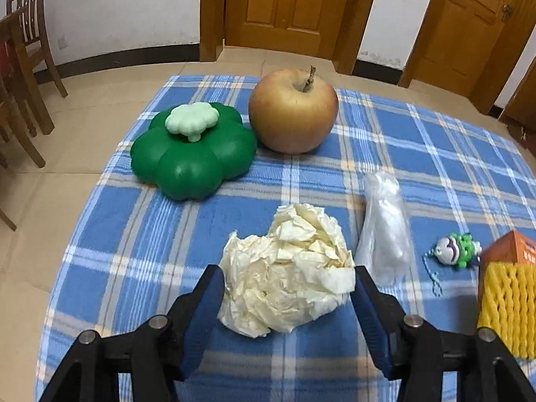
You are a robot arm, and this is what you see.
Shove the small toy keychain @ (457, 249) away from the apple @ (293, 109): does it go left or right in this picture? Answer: Right
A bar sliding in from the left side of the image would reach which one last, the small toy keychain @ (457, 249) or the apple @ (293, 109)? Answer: The small toy keychain
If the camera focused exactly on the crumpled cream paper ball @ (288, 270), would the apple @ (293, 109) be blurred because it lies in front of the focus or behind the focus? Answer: Behind the focus
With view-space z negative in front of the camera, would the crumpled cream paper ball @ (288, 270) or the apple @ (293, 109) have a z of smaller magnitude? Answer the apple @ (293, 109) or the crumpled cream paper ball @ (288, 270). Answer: The crumpled cream paper ball
